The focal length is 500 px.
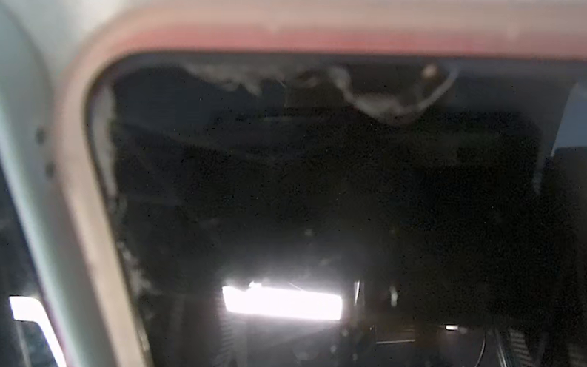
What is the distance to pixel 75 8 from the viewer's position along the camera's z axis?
0.068 m

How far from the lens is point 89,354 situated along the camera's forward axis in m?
0.085

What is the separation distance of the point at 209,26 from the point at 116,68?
1.3 cm

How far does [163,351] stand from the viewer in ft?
0.276

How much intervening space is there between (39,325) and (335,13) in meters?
0.067

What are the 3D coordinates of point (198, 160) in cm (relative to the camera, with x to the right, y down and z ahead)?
(-1.2, -0.3, 7.1)

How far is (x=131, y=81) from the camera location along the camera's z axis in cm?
6.8

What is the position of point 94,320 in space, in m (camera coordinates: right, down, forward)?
(-0.031, 0.021, 0.084)

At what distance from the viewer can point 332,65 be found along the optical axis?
6.4 cm

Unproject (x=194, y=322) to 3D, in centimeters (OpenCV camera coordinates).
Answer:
(-1.5, 2.1, 8.1)

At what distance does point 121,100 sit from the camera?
0.069 meters

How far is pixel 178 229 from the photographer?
75mm

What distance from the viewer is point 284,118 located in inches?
2.65

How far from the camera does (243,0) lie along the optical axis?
0.210 ft
